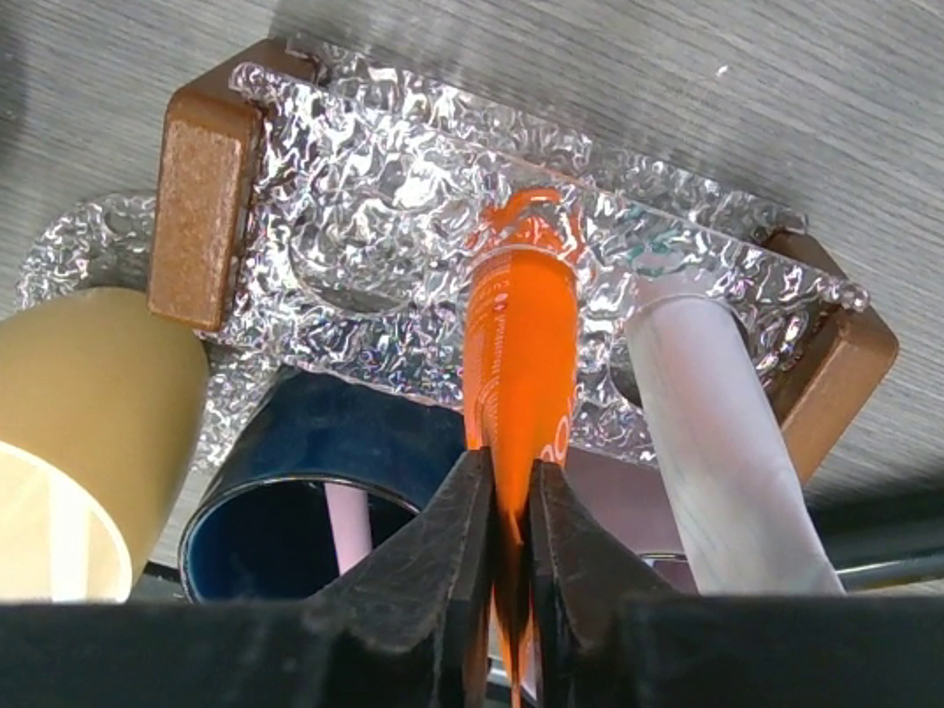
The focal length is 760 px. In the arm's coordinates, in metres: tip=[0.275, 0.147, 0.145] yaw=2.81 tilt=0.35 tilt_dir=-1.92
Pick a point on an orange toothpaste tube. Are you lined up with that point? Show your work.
Orange toothpaste tube: pixel (528, 243)
Where the gripper would land: (514, 238)
Gap right in the image ≈ 0.004 m
Gap up in the image ≈ 0.025 m
Image right, in the arm's axes = (cos(yaw), sin(yaw)) = (cos(2.81), sin(2.81)) = (-0.946, 0.326)
Image up, in the arm's axes = (-sin(yaw), cos(yaw)) = (-0.326, -0.946)
Move = gap right · image right + gap up · image up = 0.004 · (-0.946, 0.326) + 0.025 · (-0.326, -0.946) = (-0.012, -0.022) m
New position = tip + move = (0.275, 0.147) + (-0.012, -0.022) = (0.263, 0.125) m
Length of the move = √((-0.012)² + (-0.022)²) = 0.025 m
Lined up (within 0.02 m)? 0.025 ≥ 0.02, so no
